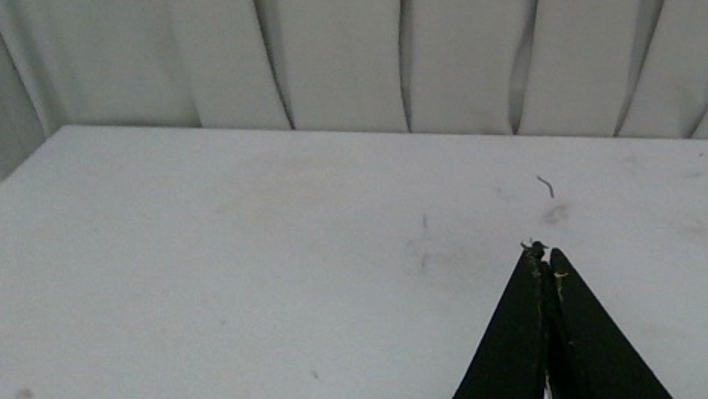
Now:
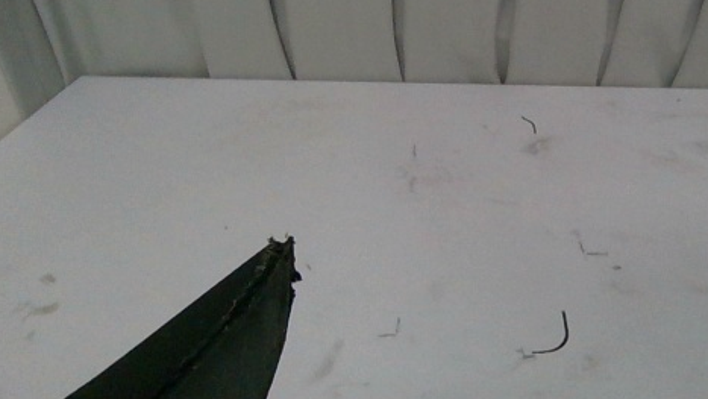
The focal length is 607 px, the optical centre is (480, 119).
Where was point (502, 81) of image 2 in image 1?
[515, 131]
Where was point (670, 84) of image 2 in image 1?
[691, 135]
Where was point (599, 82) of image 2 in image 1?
[617, 133]
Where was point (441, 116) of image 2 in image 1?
[452, 175]
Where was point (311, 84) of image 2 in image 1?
[311, 135]
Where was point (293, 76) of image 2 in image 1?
[291, 126]
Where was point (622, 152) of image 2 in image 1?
[646, 220]
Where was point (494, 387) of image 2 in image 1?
out of view
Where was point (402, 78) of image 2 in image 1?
[408, 128]
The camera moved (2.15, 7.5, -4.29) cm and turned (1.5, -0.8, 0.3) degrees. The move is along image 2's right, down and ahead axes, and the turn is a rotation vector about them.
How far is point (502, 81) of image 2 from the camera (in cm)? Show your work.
Same point in image 1: (515, 131)
Lens distortion: small
With the camera's turn undone = (515, 131) rotated by (-1.5, 0.8, -0.3) degrees = (524, 147)
Parallax in y = 147 - 81 = 66 px
Pixels from centre = 147 - 119 = 28 px
Depth = (focal length * move down - pixels from centre * move ahead) / parallax = (607 * 7.5 - 28 * (-4.29)) / 66 = (4552.5 - (-120.12)) / 66 = 4672.62 / 66 = 70.8 cm
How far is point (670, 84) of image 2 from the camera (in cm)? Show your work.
Same point in image 1: (691, 135)
Lens distortion: small
With the camera's turn undone = (691, 135) rotated by (-1.5, 0.8, -0.3) degrees = (701, 150)
Parallax in y = 150 - 84 = 66 px
Pixels from centre = 150 - 119 = 31 px
Depth = (focal length * move down - pixels from centre * move ahead) / parallax = (607 * 7.5 - 31 * (-4.29)) / 66 = (4552.5 - (-132.99)) / 66 = 4685.49 / 66 = 71.0 cm
